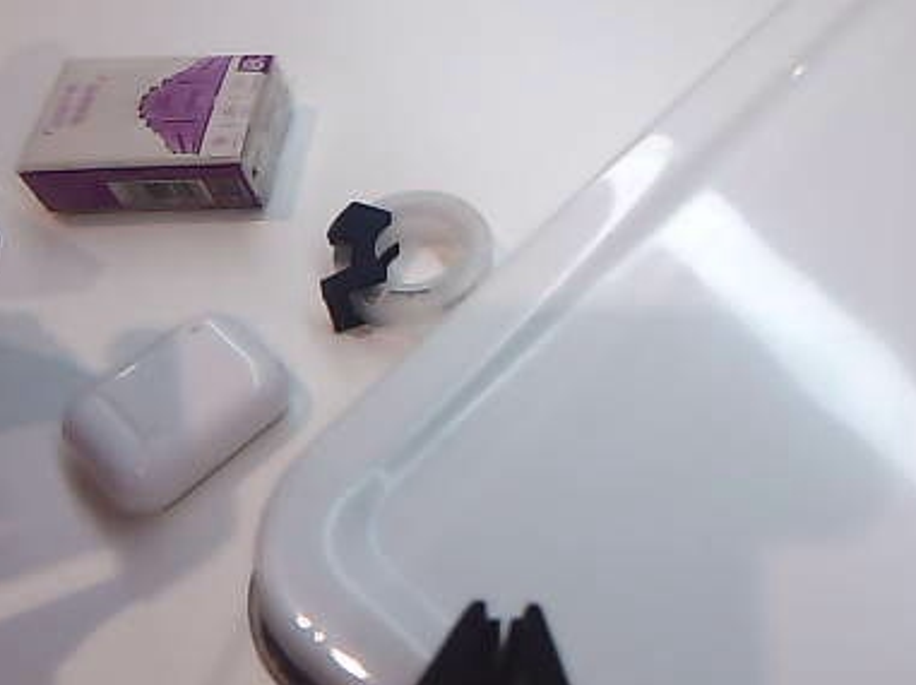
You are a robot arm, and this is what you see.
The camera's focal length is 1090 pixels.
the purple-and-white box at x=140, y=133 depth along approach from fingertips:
0.258 m
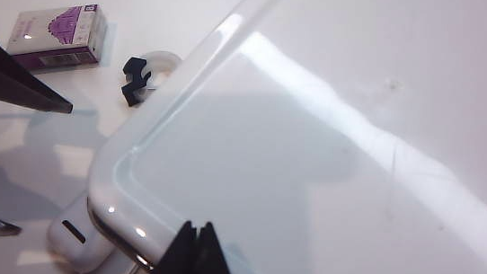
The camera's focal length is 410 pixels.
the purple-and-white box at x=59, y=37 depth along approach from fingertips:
0.257 m
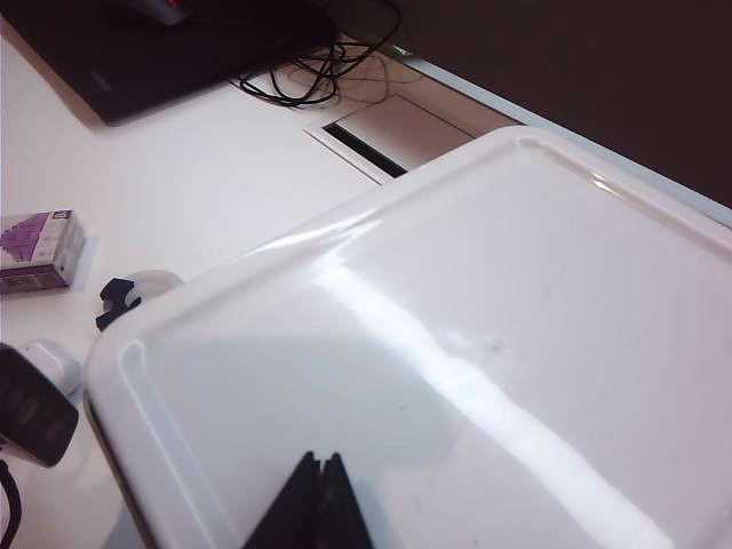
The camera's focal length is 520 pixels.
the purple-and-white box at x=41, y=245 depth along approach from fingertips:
0.232 m
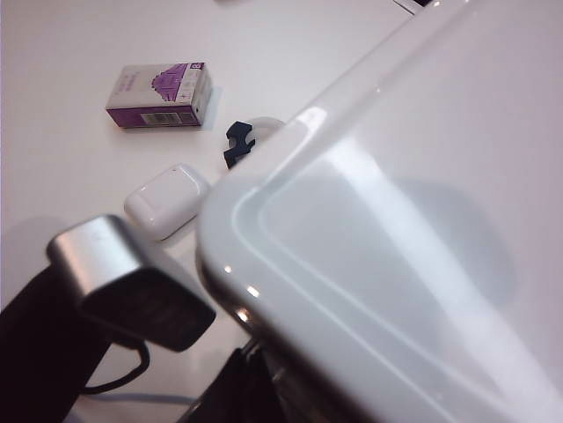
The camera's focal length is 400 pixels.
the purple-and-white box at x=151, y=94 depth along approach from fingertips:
0.262 m
